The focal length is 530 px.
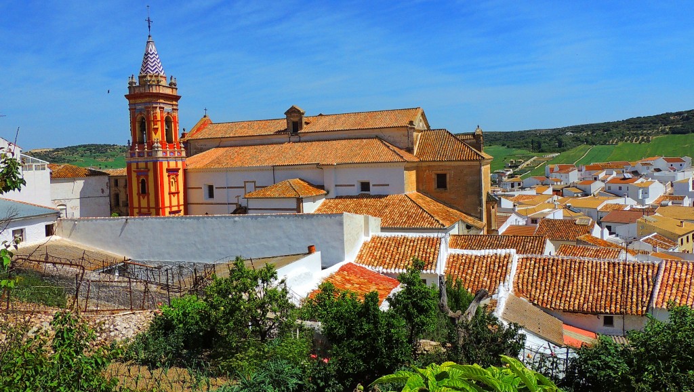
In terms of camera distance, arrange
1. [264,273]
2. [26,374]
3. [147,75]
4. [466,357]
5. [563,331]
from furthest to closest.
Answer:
[147,75] > [563,331] > [264,273] > [466,357] > [26,374]

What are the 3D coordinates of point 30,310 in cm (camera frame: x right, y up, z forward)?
(-654, -236, 1091)

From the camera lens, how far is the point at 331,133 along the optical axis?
27484 millimetres

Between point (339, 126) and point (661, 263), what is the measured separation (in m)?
16.7

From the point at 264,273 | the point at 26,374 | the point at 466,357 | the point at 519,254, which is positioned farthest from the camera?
the point at 519,254

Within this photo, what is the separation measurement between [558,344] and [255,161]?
59.3 ft

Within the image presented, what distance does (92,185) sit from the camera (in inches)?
1104

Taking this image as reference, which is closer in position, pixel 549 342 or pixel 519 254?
pixel 549 342

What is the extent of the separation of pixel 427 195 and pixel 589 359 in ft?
60.4

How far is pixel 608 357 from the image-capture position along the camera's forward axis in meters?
7.29

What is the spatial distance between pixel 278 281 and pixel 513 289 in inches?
279

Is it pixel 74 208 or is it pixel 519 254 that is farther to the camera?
pixel 74 208

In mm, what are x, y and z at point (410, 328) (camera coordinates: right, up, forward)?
(1117, -2336, 9297)

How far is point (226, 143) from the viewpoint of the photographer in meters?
30.1

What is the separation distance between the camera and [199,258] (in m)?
17.6

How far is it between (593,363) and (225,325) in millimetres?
6073

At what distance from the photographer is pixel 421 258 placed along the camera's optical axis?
1598cm

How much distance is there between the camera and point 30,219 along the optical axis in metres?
17.5

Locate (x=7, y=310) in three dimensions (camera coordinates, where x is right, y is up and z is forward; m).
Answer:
(-6.59, -2.23, 10.23)

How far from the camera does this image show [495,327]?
10.1 meters

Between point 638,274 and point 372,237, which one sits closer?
point 638,274

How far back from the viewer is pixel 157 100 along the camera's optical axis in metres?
26.5

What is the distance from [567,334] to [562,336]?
93 centimetres
